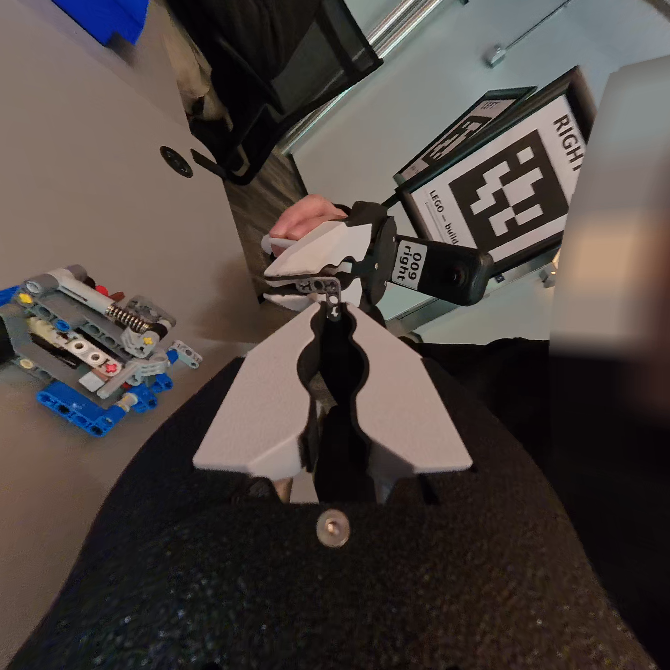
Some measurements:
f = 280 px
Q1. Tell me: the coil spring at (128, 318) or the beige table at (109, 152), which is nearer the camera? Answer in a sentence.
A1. Between the coil spring at (128, 318) and the beige table at (109, 152), the one more in the foreground is the coil spring.

